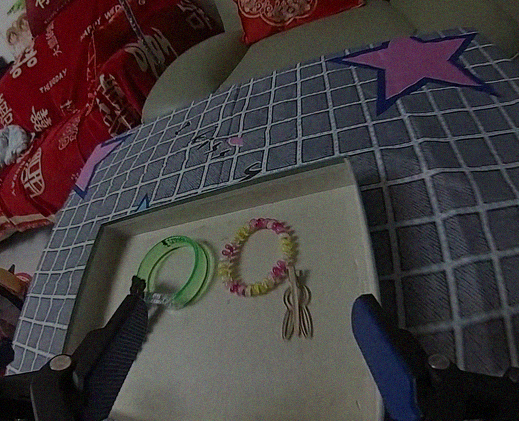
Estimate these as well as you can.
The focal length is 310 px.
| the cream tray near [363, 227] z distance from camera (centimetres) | 20.5 |
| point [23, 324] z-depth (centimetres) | 35.6 |
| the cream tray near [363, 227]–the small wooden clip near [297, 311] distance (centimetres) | 7.6 |
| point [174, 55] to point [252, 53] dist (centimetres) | 45.0 |
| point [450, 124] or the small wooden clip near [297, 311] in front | small wooden clip near [297, 311] |
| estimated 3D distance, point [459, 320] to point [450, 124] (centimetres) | 19.4 |
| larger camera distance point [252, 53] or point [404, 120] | point [252, 53] |
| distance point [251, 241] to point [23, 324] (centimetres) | 40.0 |
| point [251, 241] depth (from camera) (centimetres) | 27.1 |
